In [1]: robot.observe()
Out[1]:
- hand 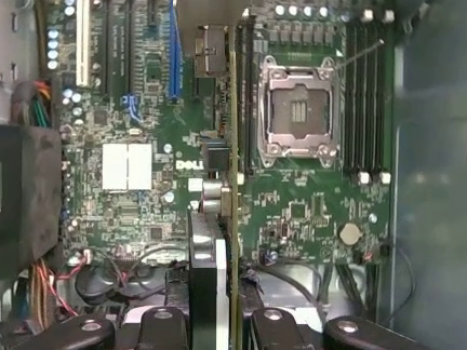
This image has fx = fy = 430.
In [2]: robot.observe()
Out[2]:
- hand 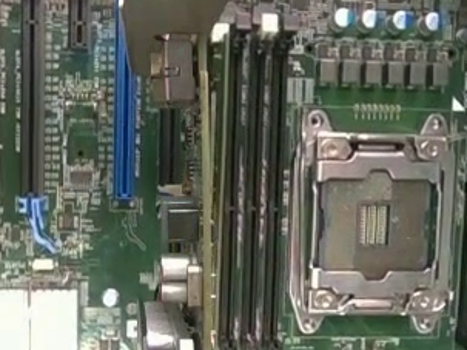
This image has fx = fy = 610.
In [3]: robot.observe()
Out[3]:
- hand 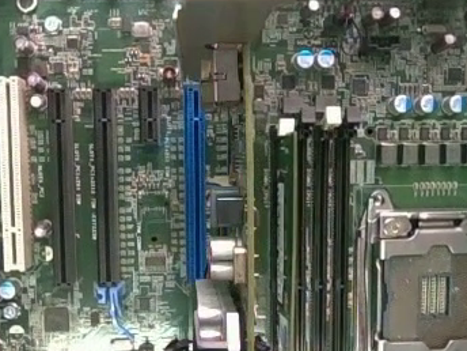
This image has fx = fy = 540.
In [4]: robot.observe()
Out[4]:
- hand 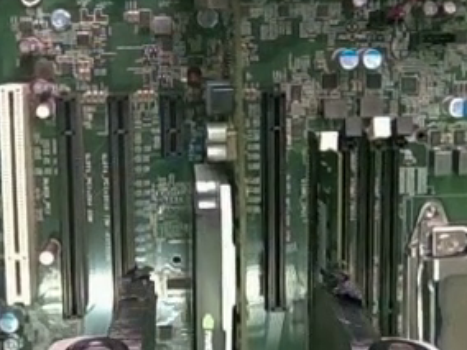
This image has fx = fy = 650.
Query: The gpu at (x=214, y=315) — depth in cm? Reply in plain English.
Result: 20.4cm, roughly.
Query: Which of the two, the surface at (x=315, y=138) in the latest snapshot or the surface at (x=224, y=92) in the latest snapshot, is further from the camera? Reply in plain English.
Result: The surface at (x=315, y=138) in the latest snapshot is more distant.
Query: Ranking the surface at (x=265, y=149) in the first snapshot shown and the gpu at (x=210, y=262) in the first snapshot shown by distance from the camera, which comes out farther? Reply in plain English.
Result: It would be the surface at (x=265, y=149) in the first snapshot shown.
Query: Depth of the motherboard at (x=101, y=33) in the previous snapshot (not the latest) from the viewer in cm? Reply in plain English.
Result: Its depth is about 24.4cm.
